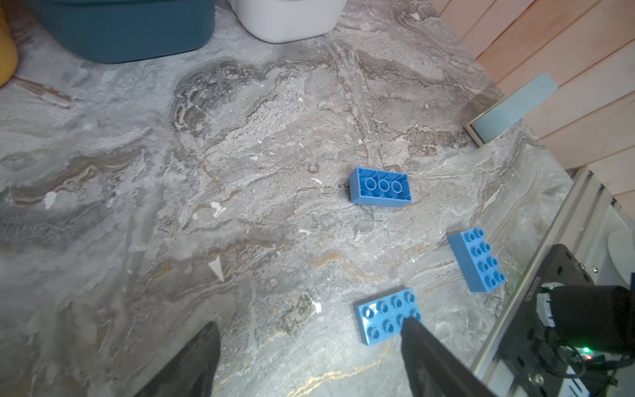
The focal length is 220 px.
Q: on the wrist cam picture how far up or down is the pale grey-blue block located at column 516, row 106 from where the fingers aim
I need it in m.
A: up: 0.060
Q: What's the approach-axis offset to the rail located at column 553, row 240 from the fingertips? I need it in m.
A: 0.205
Q: how far sideways is the rail located at column 553, row 240 from the tool tip
I need it in m.
A: right: 0.354
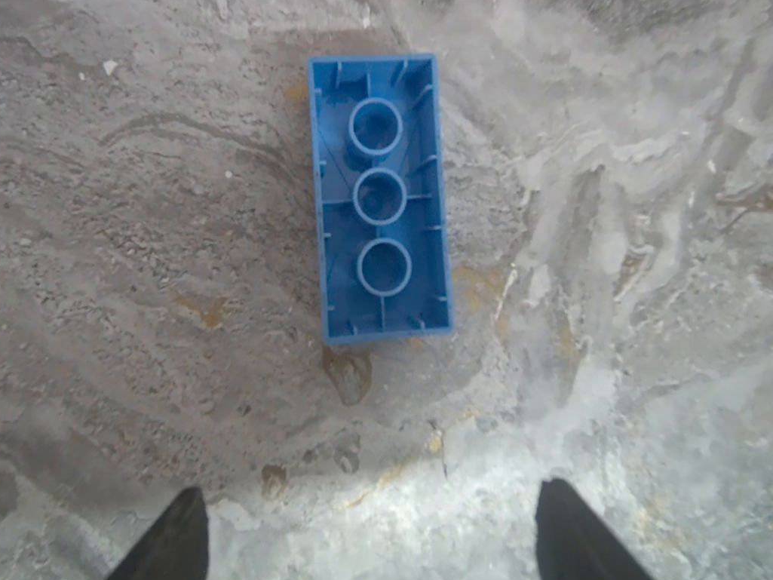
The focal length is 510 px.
Q: on the wrist cam picture how far up or down is the blue brick located at column 381, row 199 from where the fingers aim
I need it in m.
A: up: 0.034
Q: What's the approach-axis offset to the blue brick located at column 381, row 199 from the fingertips? I need it in m.
A: 0.053
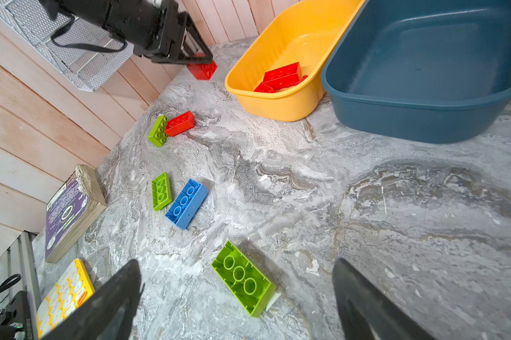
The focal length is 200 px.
Q: on the wrist cam picture how far up or down is the lime brick located at column 242, row 278 from where the fingers aim
I need it in m.
A: down: 0.117
Q: What's the approach-axis offset to the lime brick located at column 242, row 278 from the fingertips? I need it in m.
A: 0.076
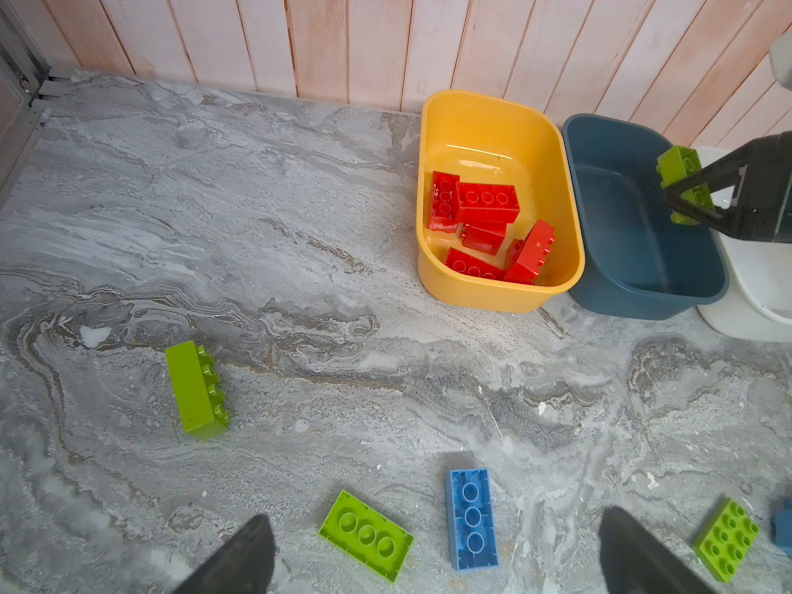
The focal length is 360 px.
Q: on the wrist cam picture how far up or down is the green lego located at column 365, row 532 from where the fingers aim
I need it in m.
A: down: 0.156
Q: What's the approach-axis offset to the blue lego located at column 469, row 517 from the fingertips? I need it in m.
A: 0.119
